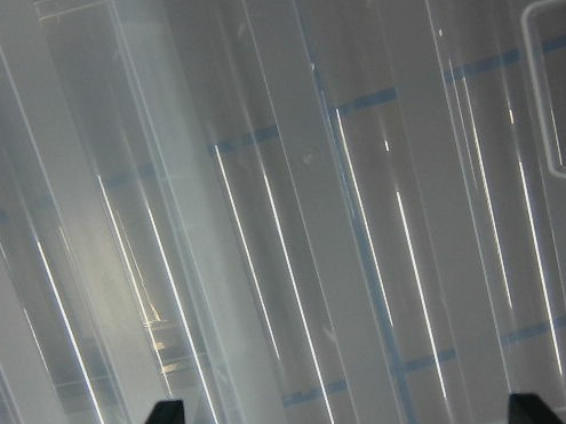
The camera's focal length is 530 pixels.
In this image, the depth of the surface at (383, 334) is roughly 477 millimeters.
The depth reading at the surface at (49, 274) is 474 millimeters.
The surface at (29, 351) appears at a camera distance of 487 millimeters.
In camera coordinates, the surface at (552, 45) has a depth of 431 millimeters.
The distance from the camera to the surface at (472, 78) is 437 millimeters.
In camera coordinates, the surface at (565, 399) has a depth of 484 millimeters.
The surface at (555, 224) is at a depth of 456 millimeters.
